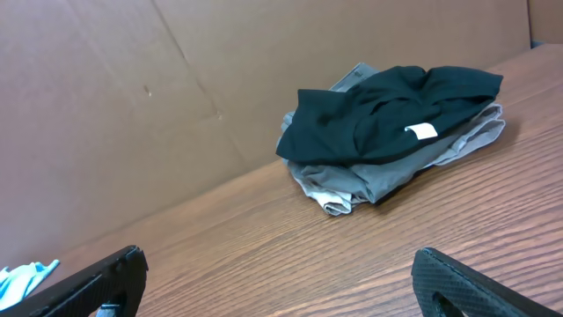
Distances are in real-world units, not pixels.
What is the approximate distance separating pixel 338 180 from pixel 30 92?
0.61 meters

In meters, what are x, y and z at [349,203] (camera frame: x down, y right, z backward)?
(0.063, 0.096, -0.388)

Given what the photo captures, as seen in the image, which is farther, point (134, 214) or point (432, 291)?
point (134, 214)

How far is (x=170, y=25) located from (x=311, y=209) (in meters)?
0.43

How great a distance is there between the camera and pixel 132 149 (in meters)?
0.62

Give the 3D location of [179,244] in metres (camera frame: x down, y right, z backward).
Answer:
(0.157, -0.180, -0.513)

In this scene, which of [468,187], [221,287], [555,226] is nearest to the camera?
[555,226]

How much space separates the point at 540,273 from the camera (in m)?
0.23

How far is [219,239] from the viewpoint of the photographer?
46.8cm

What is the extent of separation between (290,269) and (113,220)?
1.768 ft

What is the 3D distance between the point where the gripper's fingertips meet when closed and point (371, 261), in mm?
248

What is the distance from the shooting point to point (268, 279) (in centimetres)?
34.8

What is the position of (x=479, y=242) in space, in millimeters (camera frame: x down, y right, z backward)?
(82, 194, -273)

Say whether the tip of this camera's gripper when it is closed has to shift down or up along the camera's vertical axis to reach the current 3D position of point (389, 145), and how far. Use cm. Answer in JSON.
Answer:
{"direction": "up", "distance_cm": 4.9}

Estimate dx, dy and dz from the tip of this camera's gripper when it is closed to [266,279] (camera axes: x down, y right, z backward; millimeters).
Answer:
(115, -16, -255)

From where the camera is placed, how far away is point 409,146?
0.35m

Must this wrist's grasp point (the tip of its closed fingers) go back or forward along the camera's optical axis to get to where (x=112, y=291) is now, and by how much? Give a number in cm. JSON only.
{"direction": "back", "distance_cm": 1.8}

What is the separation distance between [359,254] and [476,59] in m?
0.55

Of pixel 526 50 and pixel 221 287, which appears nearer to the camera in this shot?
pixel 221 287

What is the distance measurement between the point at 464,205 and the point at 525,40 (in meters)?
0.52

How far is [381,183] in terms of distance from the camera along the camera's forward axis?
0.35 meters

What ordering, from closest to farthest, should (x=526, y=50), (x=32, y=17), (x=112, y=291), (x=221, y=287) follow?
(x=112, y=291)
(x=221, y=287)
(x=32, y=17)
(x=526, y=50)

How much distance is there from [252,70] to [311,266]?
1.325 feet

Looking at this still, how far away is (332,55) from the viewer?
585 mm

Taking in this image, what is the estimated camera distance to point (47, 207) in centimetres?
65.7

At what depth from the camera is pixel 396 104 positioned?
0.41 metres

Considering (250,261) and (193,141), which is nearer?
(250,261)
